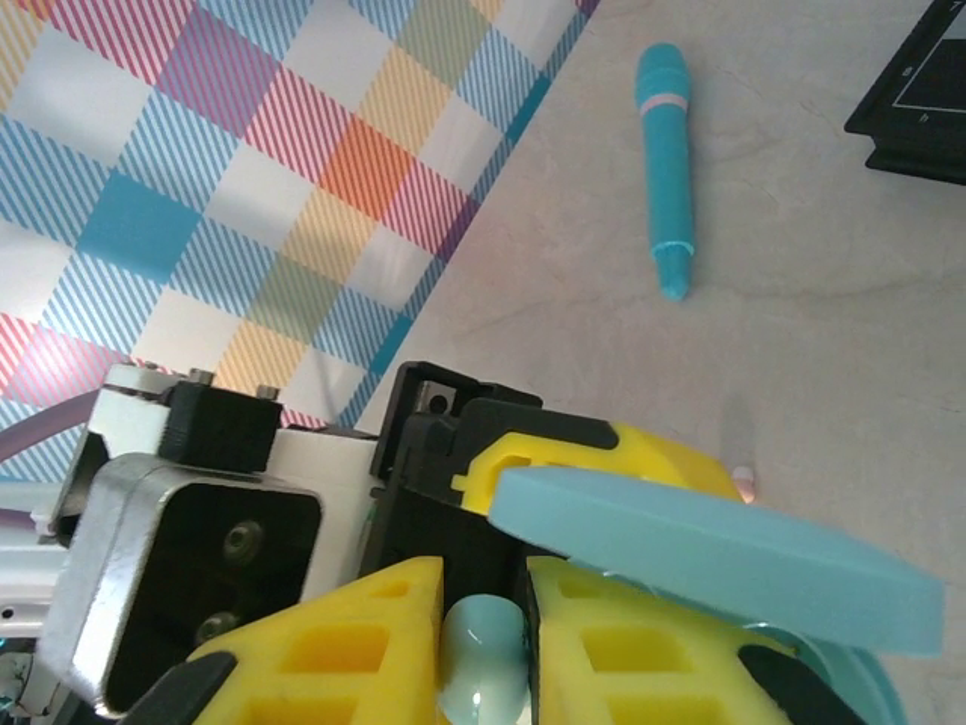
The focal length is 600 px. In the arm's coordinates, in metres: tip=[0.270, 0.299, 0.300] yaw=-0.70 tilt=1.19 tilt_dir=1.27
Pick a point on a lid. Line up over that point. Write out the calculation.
Lid: at (752, 562)
Spot straight below the gripper: (485, 588)
Error right in the image ~ 0.043 m
Error up in the image ~ -0.004 m
Image right, in the arm's axes = (cos(yaw), sin(yaw)) = (cos(-0.70), sin(-0.70)) = (0.765, -0.644)
Image up, in the arm's axes = (-sin(yaw), cos(yaw)) = (0.644, 0.765)
Move = error right * image right + error up * image up = 0.043 * (0.765, -0.644) + (-0.004) * (0.644, 0.765) = (0.030, -0.031) m
Target = tip + move = (0.270, 0.299) + (0.030, -0.031) = (0.300, 0.268) m
Distance to move = sqrt(0.030**2 + (-0.031)**2) = 0.043 m
Lined up already (within 0.02 m)? 0.043 >= 0.02, so no
